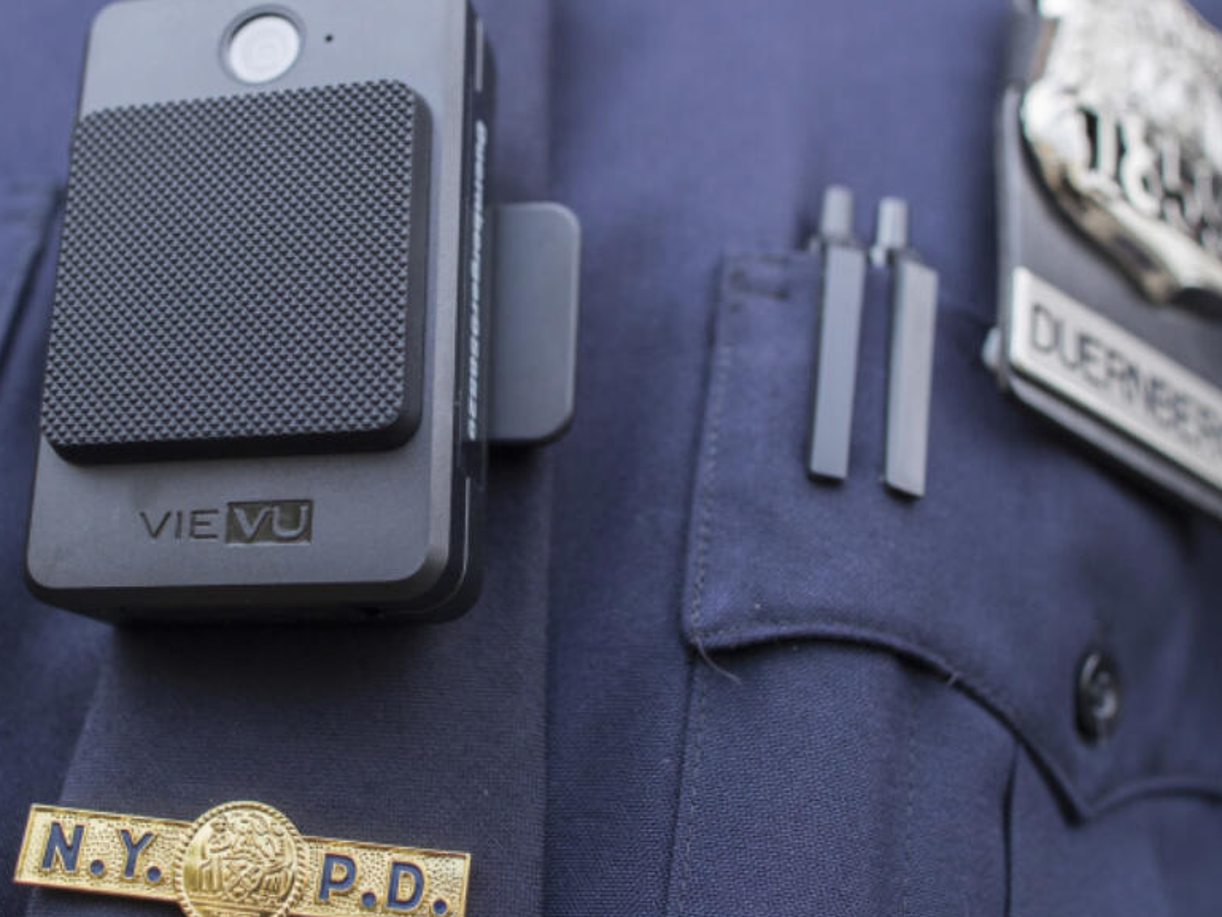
Which lies at the greater depth: the gold nypd pin at x=247, y=871 or the name tag?
Answer: name tag
how far away is the black body camera from the camera in this shot
(in meters) Leave out the unit.
Answer: 0.219
What's the range from the camera to the pocket flap at x=1063, y=576? (in meters) Leave out the unit.
Answer: 0.265
Could you work out the distance between the black body camera at x=278, y=307 and the name tag at x=1149, y=399? (in meters) Leave out the unit.
Answer: 0.144
